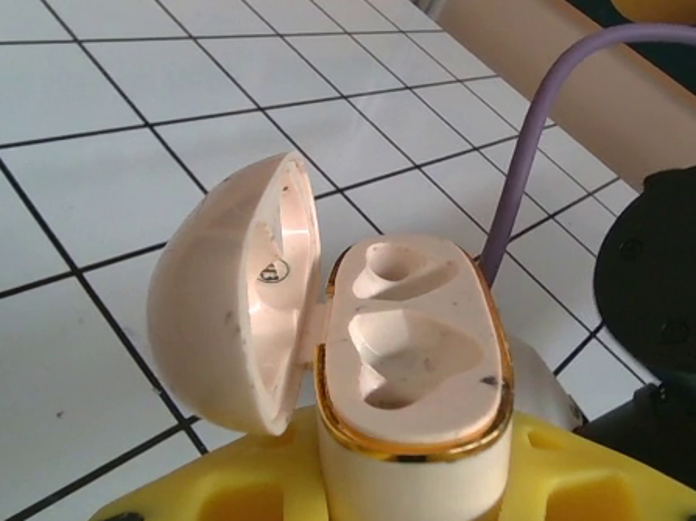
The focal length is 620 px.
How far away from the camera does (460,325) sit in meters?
0.075

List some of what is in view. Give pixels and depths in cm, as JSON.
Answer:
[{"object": "cream charging case", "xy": [413, 384], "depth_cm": 7.1}]

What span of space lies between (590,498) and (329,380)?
3.2 centimetres

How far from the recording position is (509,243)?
0.508 metres

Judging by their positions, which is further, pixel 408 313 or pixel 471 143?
pixel 471 143

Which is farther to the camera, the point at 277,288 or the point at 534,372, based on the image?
the point at 534,372

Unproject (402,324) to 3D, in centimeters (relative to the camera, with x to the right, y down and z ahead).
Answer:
(0.7, 0.8, 7.7)

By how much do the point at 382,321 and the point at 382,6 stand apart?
2.502 feet

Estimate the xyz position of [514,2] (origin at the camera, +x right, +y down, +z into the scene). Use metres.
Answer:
(0.222, -0.345, 0.788)

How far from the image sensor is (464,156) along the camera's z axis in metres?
0.580

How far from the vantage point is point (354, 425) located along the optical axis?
0.204 ft

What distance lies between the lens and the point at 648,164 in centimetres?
72.9

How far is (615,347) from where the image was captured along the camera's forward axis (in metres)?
0.466

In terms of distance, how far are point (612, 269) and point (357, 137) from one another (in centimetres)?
38.8

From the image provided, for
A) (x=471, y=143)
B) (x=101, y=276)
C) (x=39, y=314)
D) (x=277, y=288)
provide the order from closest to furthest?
1. (x=277, y=288)
2. (x=39, y=314)
3. (x=101, y=276)
4. (x=471, y=143)

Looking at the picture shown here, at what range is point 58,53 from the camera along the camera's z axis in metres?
0.441

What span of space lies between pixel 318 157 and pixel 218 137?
78 millimetres

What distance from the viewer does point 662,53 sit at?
0.686m
